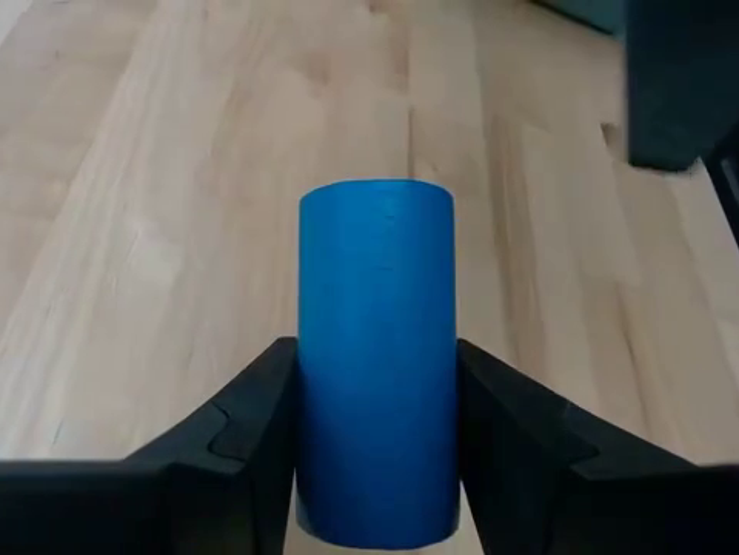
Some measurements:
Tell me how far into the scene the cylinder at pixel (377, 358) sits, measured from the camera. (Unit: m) 0.083 m from the camera.
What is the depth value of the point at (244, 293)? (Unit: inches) It's 7.3 in away.
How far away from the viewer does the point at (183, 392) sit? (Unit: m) 0.160 m, roughly.
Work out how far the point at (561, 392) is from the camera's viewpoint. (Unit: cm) The camera is 22.4 cm from the point at (561, 392).
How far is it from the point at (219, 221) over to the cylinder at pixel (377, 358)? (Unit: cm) roughly 13.4 cm
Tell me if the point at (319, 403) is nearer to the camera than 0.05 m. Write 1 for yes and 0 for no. 0
